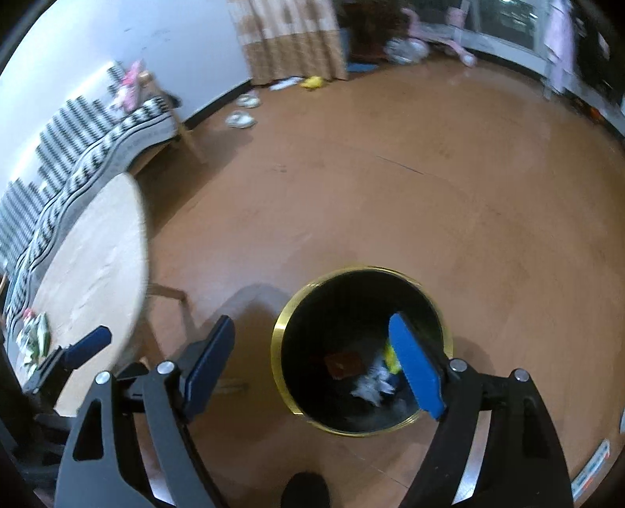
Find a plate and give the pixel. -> no plate in this image
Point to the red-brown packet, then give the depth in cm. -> (345, 362), 47.2 centimetres
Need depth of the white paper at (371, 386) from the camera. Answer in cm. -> 43.5 centimetres
